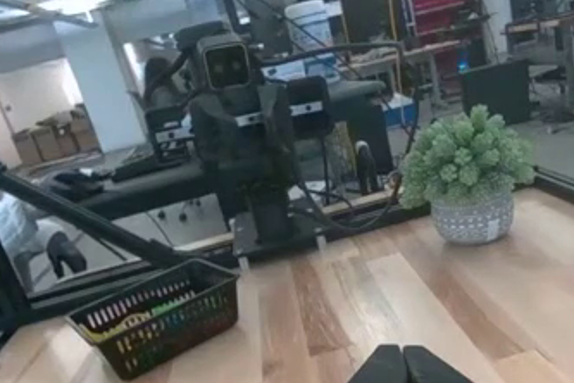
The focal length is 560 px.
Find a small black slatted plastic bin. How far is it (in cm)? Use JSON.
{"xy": [176, 309], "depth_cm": 53.8}
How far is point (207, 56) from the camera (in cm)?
56.4
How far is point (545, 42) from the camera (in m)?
3.788
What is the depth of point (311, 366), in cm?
47.9
